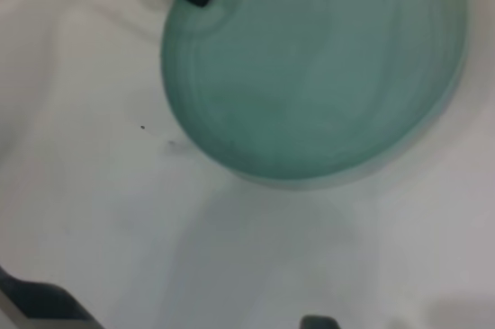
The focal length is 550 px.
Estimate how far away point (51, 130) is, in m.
0.460
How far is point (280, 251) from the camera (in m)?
0.361
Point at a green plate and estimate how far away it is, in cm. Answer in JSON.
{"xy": [316, 81], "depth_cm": 37.1}
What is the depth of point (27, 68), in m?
0.485
